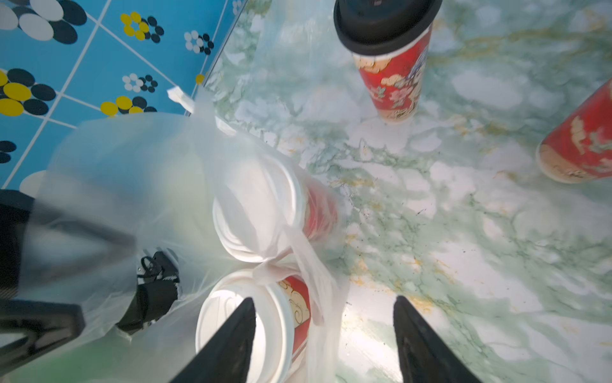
### Please find the distance between the black lid at [377, 26] and the gripper's fingertips.
A) 32.2cm
B) 93.0cm
C) 54.7cm
D) 18.9cm
D)

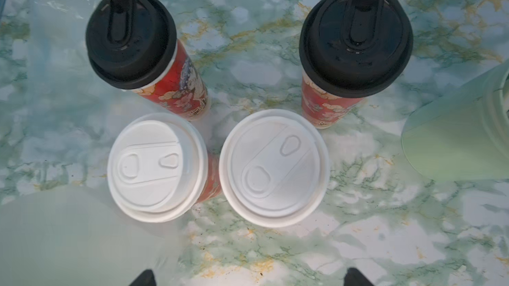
### Please find the distance between the white-lidded cup at [275, 165] and the gripper's fingertips.
A) 16.0cm
B) 9.3cm
B)

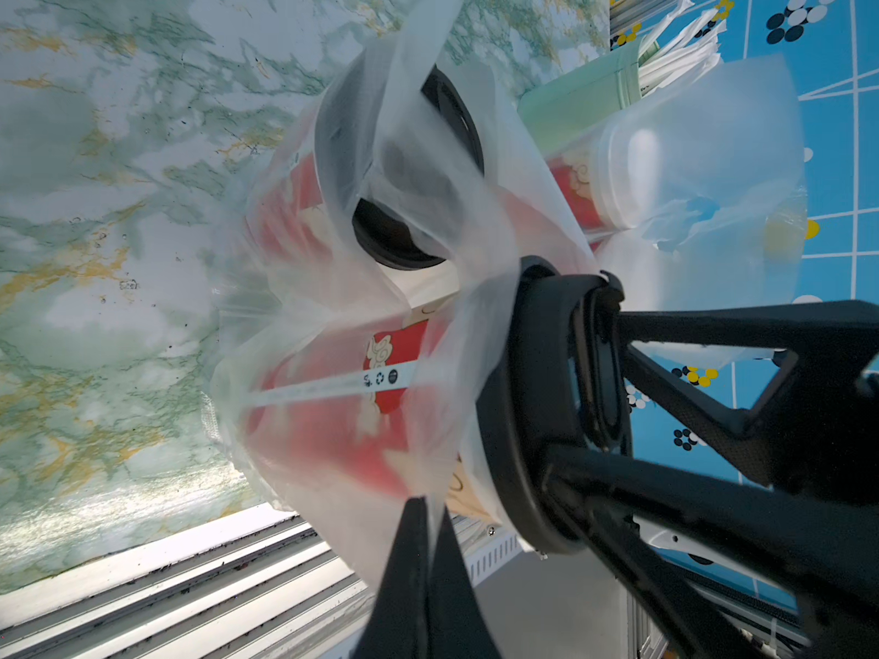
### Please find the distance between the whitish plastic carrier bag at [357, 353] and the gripper's fingertips.
A) 12.0cm
B) 6.9cm
B)

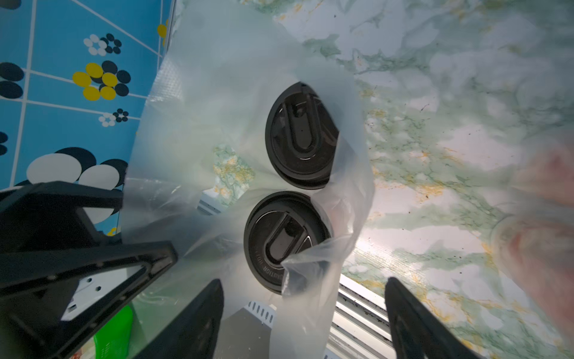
### Please find the distance between the black lid at [303, 168] and the gripper's fingertips.
A) 17.6cm
B) 8.7cm
B)

